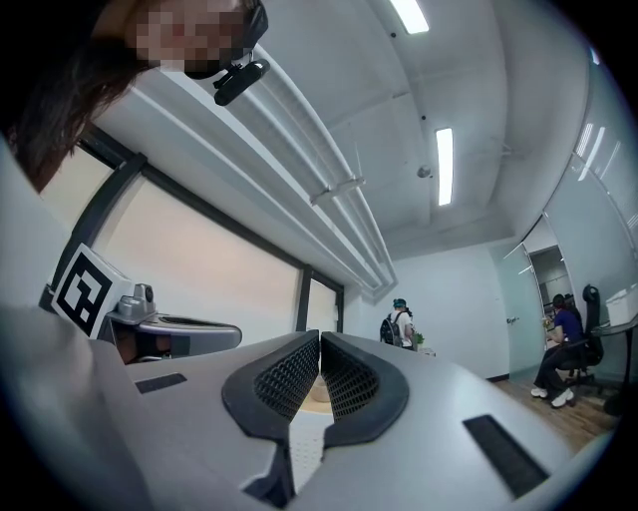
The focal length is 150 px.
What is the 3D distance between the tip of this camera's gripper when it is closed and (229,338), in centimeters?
11.1

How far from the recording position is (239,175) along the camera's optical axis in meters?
0.792

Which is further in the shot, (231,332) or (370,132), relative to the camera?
(370,132)

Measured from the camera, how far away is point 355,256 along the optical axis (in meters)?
1.927

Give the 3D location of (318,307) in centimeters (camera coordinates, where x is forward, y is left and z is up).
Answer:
(181.7, 1.8, -65.0)

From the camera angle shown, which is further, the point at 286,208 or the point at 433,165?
the point at 433,165

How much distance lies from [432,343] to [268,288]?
106.29 inches

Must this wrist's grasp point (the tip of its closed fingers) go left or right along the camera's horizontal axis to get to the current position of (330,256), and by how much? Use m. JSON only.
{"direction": "right", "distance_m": 0.119}

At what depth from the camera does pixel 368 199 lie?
2.562m

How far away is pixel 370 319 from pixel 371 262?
143.1 cm

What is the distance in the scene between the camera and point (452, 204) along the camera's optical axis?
241.5 cm

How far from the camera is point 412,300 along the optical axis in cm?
246.8

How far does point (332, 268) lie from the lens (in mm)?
1739

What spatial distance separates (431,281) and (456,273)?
48.4cm

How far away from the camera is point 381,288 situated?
9.546 feet

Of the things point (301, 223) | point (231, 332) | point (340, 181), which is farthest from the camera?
point (301, 223)

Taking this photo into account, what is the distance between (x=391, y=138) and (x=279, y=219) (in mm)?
1885

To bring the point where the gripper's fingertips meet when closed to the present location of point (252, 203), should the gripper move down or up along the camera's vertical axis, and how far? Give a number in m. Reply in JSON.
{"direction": "up", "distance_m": 0.380}

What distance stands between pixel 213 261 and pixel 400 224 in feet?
11.179

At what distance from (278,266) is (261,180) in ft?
2.597

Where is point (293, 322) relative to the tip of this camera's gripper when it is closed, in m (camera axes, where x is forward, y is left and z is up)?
(1.339, 0.261, -0.630)

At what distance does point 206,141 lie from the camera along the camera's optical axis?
0.616 meters

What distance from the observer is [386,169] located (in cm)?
202.6

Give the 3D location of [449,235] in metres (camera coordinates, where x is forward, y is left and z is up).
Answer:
(2.463, -2.588, 0.415)

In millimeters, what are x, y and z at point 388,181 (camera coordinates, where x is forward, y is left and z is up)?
(2207, -1124, 1228)

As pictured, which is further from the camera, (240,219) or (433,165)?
(433,165)

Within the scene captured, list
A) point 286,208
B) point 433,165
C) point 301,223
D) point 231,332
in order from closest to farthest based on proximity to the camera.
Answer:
1. point 231,332
2. point 286,208
3. point 301,223
4. point 433,165
